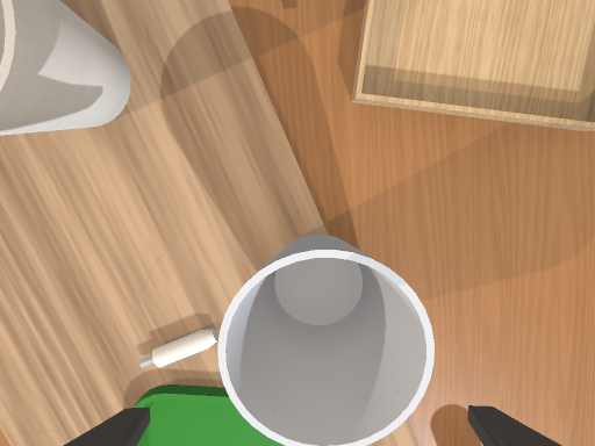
distance from the plug located at column 180, row 349 to point column 309, row 167? Roughly is fine.
About 13 cm apart.

What depth does the camera see the cup located at column 325, row 346 at? Roughly is fine.
I'd estimate 24 cm.

Can you tell how far point column 72, row 156 is from the camera? Roughly is fine.
Looks like 25 cm.

